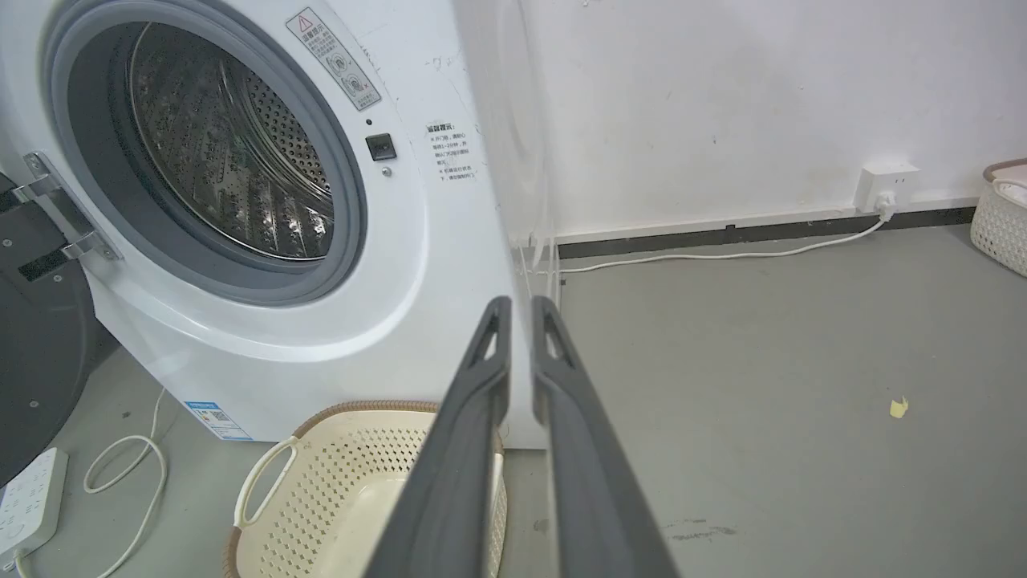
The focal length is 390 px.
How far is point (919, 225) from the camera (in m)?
0.83
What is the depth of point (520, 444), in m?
0.57
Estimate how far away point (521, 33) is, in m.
0.62
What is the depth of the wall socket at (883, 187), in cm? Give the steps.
Physical size: about 11.0 cm
Edges: (857, 187), (916, 187)
Apparent size = 916 - 857 = 59 px
Depth = focal length * physical size / apparent size = 390 * 11.0 / 59 = 72.7 cm
